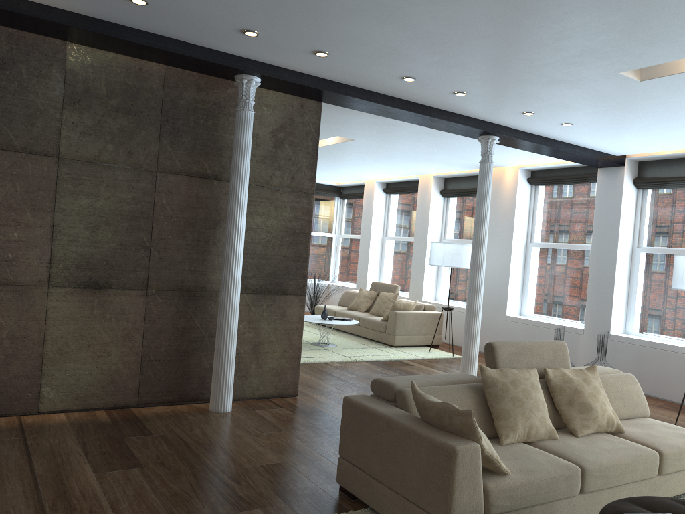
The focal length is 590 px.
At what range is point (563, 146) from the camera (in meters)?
7.12

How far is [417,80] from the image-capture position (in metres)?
5.15

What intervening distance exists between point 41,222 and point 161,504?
2460 millimetres

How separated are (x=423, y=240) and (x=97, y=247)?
726cm

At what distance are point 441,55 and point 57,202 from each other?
3153 mm

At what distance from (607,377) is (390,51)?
9.76 ft

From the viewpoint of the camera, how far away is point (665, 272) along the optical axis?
24.9ft

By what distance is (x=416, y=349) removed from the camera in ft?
30.6

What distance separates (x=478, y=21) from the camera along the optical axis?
377 cm

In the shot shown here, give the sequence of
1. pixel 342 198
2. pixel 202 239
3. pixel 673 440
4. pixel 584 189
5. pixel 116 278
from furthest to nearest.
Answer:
pixel 342 198
pixel 584 189
pixel 202 239
pixel 116 278
pixel 673 440

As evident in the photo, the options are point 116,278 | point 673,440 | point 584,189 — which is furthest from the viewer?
point 584,189

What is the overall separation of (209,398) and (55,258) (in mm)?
1791

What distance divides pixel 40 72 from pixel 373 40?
8.30 feet

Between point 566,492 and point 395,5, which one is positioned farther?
point 395,5

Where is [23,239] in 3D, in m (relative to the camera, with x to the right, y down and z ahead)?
(-2.42, -0.13, 4.50)

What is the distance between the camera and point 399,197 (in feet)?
40.9

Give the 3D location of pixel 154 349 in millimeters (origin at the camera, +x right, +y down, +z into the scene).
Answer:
(-1610, 786, 5072)

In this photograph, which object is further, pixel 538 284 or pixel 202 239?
pixel 538 284

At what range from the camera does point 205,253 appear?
5.27m

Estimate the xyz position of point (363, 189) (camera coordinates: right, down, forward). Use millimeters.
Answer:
(478, -1526, 13467)

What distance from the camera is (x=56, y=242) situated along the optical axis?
4.62m

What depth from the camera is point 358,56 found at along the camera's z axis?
464 cm

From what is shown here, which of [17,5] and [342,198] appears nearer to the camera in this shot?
[17,5]
